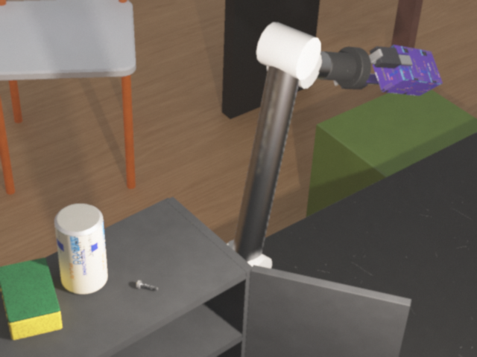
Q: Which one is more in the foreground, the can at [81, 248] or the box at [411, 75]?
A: The can
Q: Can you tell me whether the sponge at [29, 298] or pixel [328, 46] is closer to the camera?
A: The sponge at [29, 298]
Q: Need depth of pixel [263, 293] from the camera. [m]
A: 1.40 metres
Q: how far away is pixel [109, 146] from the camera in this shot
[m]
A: 3.13 metres
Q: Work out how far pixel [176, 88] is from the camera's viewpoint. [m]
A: 3.41 metres
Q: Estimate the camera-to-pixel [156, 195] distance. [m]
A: 2.95 metres
